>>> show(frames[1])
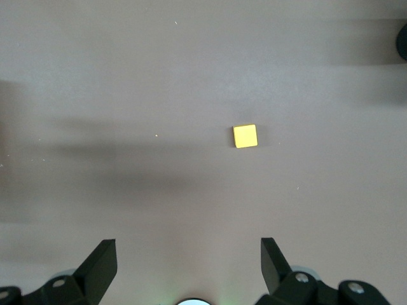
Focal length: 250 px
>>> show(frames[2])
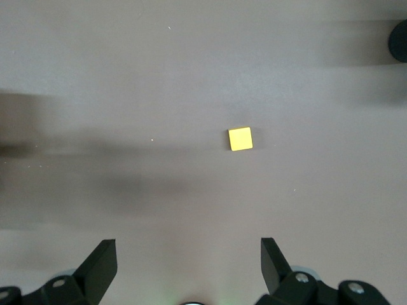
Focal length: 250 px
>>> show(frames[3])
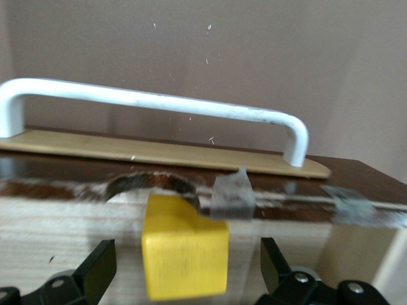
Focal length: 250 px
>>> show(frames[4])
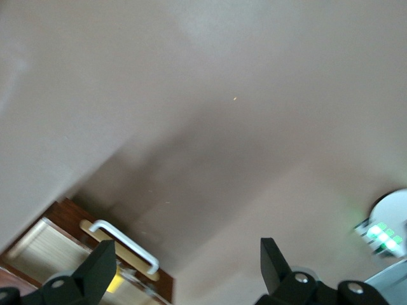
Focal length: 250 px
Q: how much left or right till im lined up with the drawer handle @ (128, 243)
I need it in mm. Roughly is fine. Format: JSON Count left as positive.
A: {"left_mm": 145}
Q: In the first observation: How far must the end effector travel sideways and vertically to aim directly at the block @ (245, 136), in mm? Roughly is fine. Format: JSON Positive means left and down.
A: {"left_mm": -107, "down_mm": -52}
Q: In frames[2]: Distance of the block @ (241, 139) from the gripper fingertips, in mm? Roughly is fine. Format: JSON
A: {"estimate_mm": 430}
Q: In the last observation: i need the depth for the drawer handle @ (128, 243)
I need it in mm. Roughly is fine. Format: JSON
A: {"estimate_mm": 512}
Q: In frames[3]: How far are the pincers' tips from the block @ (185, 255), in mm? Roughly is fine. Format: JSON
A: {"estimate_mm": 30}
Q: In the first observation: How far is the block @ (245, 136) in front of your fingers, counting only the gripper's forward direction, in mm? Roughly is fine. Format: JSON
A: {"estimate_mm": 415}
